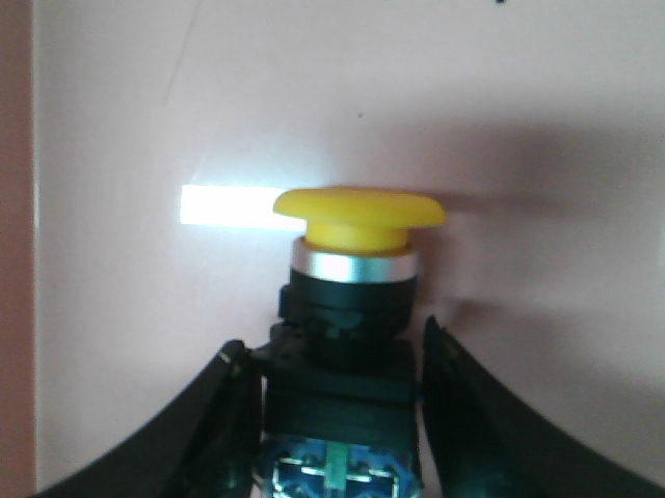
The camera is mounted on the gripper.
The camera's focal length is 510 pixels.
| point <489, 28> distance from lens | 13.2 cm |
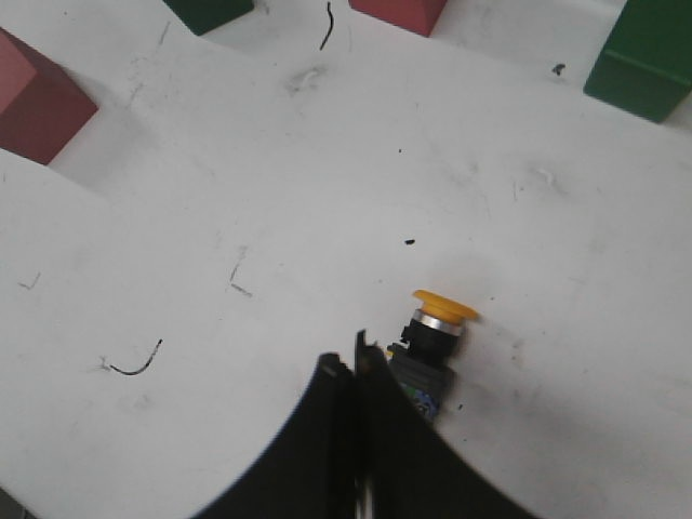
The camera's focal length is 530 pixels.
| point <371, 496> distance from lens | 7.9 cm |
